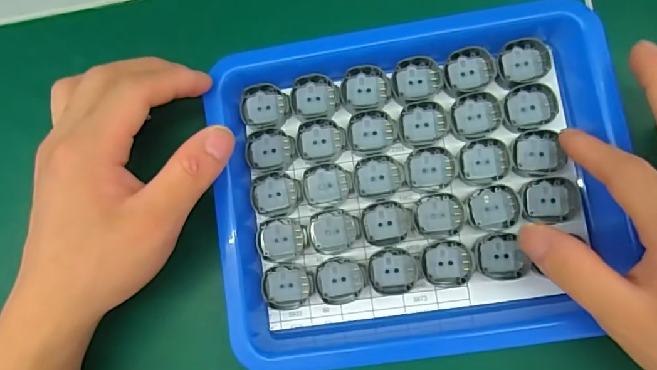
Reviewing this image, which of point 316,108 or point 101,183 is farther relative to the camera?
point 316,108

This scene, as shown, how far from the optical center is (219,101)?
0.252m

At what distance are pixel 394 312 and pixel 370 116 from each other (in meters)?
0.111

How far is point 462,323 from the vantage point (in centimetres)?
24.9

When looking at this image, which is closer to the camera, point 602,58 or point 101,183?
point 101,183

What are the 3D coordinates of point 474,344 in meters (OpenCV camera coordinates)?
(0.078, 0.085, 0.241)

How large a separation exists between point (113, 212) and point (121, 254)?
1.9 centimetres

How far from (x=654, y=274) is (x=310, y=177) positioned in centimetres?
16.6

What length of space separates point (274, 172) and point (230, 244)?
4.8cm

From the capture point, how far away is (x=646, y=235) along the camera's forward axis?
0.187m

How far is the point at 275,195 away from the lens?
0.258m

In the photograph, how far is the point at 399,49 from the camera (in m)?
0.265

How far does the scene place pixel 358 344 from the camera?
25.2 cm

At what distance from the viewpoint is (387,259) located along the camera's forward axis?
0.814 ft

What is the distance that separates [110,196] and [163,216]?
24 millimetres

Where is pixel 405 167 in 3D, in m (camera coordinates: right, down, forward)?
(0.043, -0.010, 0.254)

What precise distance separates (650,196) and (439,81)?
118 millimetres

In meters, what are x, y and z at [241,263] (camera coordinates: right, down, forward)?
(-0.047, 0.042, 0.245)

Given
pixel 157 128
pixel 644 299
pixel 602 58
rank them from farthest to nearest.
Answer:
pixel 157 128, pixel 602 58, pixel 644 299

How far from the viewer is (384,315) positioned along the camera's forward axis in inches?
9.93

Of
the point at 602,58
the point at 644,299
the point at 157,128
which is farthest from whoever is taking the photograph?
the point at 157,128

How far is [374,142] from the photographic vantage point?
0.257 metres
